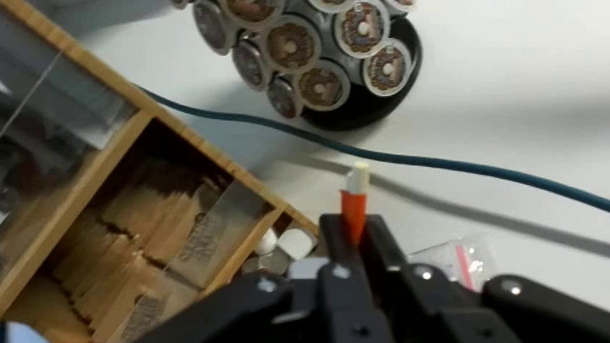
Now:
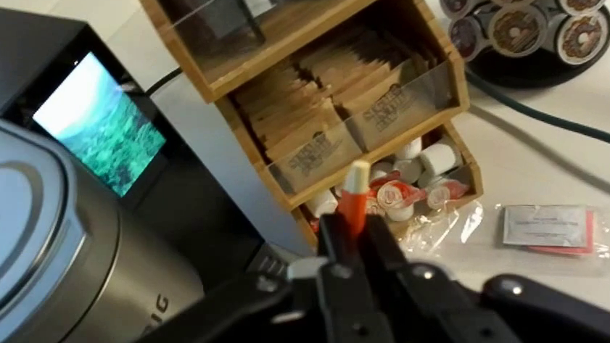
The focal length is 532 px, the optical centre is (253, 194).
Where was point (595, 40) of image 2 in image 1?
[401, 66]
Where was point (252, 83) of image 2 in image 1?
[61, 255]
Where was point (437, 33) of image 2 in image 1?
[213, 155]
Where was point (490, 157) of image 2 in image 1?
hidden
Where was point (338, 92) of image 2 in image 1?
[147, 241]
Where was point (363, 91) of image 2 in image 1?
[170, 232]
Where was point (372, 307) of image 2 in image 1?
on the gripper
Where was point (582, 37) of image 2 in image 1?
[386, 68]
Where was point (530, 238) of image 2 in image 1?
hidden
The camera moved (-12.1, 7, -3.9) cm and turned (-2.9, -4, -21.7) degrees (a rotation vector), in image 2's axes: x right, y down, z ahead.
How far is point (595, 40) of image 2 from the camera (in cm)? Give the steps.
Same point in image 1: (401, 66)
Lens distortion: small
Without the rotation = (401, 66) rotated by (2.9, 4, 21.7) degrees = (487, 108)
Disparity in x = 487 − 595 = -108 px
Pixels from centre = 487 − 253 = 234 px
Depth = (focal length × move right − pixels from centre × move ahead) ÷ disparity = (532 × (-12.1) − 234 × (-3.9)) ÷ (-108) = (-6437.2 − (-912.6)) ÷ (-108) = -5524.6 ÷ (-108) = 51.2 cm
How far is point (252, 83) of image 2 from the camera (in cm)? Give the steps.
Same point in image 1: (61, 255)
Lens distortion: small
Without the rotation = (61, 255) rotated by (2.9, 4, 21.7) degrees = (98, 161)
Disparity in x = 98 − 252 = -154 px
Pixels from centre = 98 − 253 = -155 px
Depth = (focal length × move right − pixels from centre × move ahead) ÷ disparity = (532 × (-12.1) − (-155) × (-3.9)) ÷ (-154) = (-6437.2 − 604.5) ÷ (-154) = -7041.7 ÷ (-154) = 45.7 cm
